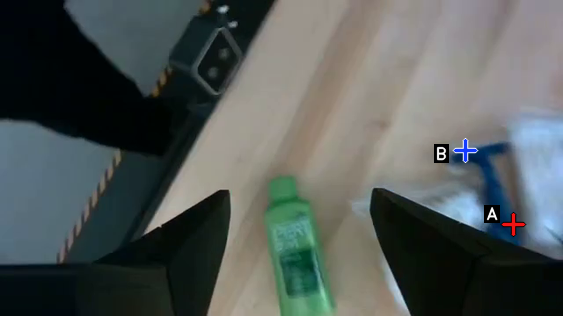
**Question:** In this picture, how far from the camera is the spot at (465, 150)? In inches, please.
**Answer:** 8 inches

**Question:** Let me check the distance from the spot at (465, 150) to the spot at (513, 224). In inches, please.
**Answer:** 2 inches

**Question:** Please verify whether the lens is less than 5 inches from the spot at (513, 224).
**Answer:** no

